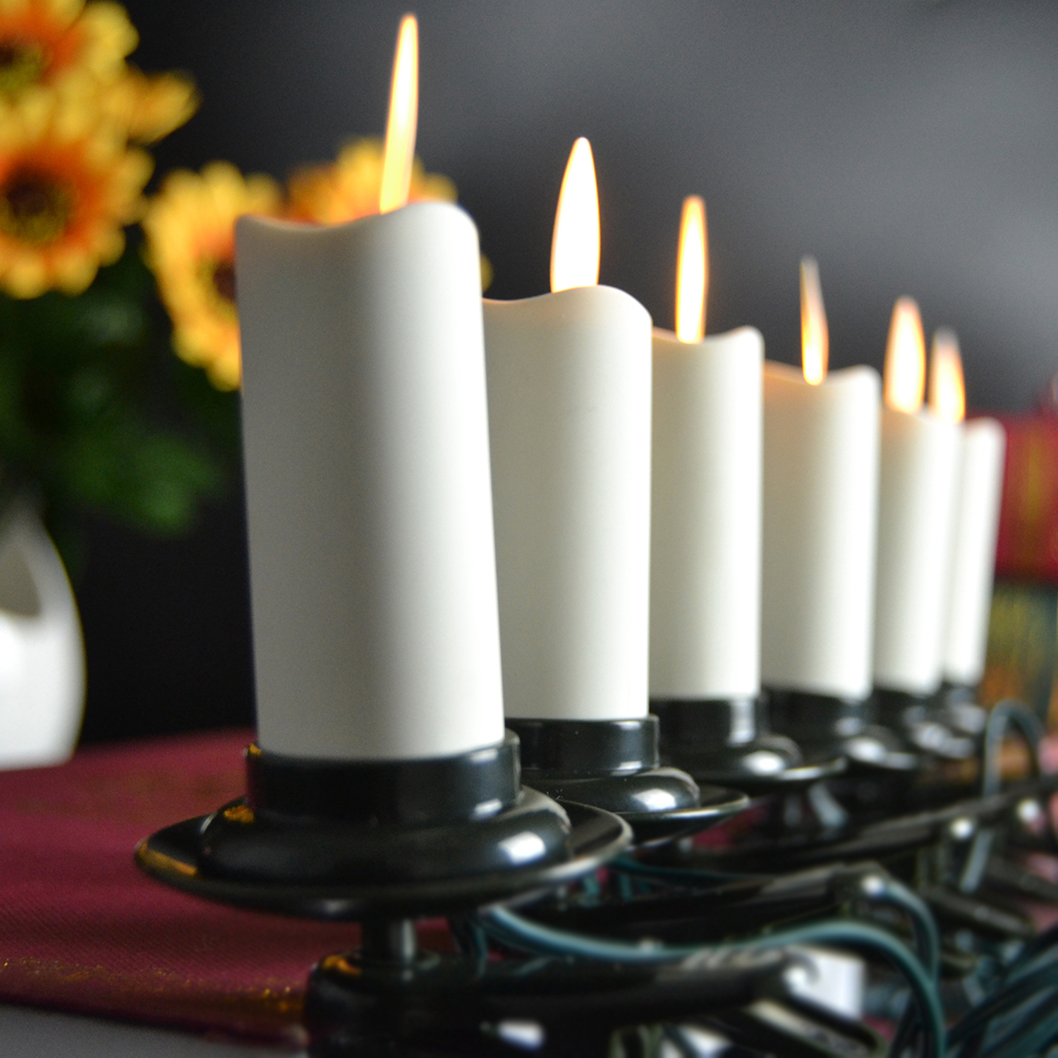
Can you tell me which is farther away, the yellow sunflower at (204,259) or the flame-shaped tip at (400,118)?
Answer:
The yellow sunflower.
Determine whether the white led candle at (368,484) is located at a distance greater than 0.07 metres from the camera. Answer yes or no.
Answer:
Yes.
